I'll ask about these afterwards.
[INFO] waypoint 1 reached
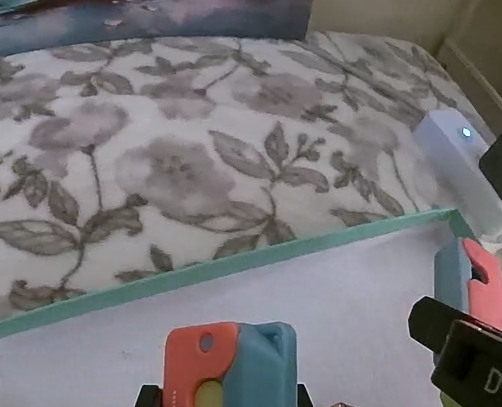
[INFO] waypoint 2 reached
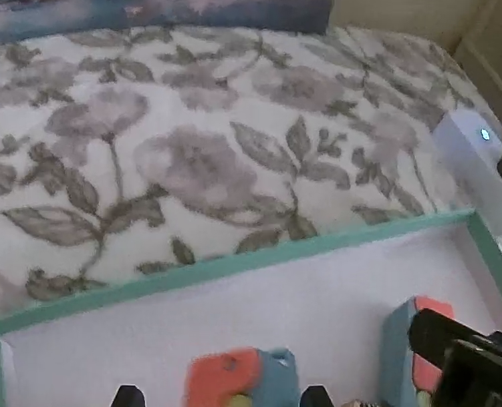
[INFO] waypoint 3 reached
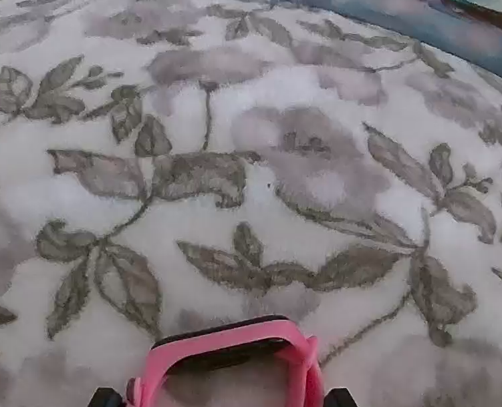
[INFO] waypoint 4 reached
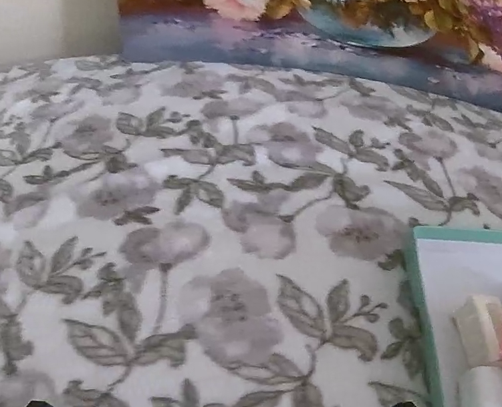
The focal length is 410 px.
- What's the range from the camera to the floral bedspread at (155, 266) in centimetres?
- Approx. 29.4 centimeters.
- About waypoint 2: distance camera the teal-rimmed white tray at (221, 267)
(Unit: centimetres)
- Approx. 18.6 centimeters.
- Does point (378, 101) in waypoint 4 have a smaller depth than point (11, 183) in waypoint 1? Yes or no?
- No.
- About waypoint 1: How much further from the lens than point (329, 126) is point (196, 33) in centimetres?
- Approx. 4.8 centimeters.
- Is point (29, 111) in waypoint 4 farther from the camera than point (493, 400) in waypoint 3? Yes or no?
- Yes.
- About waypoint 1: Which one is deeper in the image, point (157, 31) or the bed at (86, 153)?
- Point (157, 31).
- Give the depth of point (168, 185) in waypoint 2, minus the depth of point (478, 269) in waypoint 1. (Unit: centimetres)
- 6.5 centimeters.
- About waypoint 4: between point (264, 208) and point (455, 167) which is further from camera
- Point (455, 167).
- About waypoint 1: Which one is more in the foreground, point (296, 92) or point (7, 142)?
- Point (7, 142).
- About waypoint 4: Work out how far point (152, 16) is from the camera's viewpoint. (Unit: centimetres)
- Approx. 48.4 centimeters.
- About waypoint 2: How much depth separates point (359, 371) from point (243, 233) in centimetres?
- Approx. 3.7 centimeters.
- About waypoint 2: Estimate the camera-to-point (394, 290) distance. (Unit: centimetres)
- Approx. 22.6 centimeters.
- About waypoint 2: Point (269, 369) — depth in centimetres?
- Approx. 11.6 centimeters.
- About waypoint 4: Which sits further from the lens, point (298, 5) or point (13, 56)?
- Point (13, 56).
